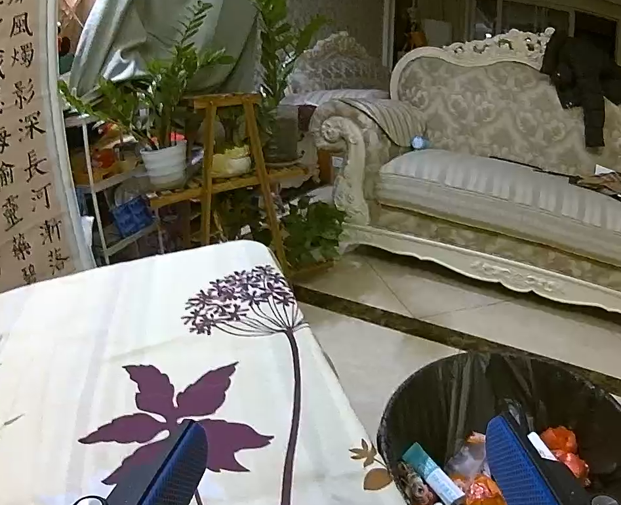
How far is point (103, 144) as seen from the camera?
137.8cm

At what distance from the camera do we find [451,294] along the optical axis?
5.035 feet

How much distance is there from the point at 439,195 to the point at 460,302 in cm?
42.2

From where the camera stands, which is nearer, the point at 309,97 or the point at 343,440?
the point at 343,440

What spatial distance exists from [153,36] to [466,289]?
5.234 feet

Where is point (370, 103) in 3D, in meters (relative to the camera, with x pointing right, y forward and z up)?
(0.245, 1.638, 0.646)

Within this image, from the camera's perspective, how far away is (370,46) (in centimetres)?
406.7

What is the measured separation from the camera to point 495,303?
1.469m

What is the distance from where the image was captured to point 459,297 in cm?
151.2

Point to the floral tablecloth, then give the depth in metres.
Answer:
(78, 349), 0.317 metres

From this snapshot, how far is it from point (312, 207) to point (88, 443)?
4.586ft

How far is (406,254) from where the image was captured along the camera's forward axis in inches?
64.44

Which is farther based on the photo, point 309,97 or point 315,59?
point 315,59

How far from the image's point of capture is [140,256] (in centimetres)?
151.2

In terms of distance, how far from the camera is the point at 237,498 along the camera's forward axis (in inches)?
7.48

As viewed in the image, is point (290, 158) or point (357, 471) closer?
point (357, 471)

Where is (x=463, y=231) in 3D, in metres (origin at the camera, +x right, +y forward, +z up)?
(0.585, 1.477, 0.095)

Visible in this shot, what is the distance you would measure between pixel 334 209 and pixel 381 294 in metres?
0.379
